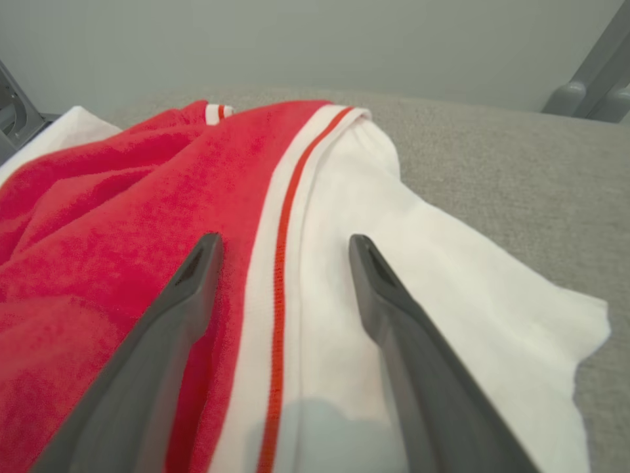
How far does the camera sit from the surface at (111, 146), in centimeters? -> 15.6 centimeters.
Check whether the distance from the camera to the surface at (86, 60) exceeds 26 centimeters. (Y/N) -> Y.
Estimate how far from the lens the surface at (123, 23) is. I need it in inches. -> 17.1 inches.
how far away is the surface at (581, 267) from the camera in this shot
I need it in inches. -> 5.6 inches.
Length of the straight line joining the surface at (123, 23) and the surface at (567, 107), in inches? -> 25.6 inches.
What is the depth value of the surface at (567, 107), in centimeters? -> 46.2 centimeters.
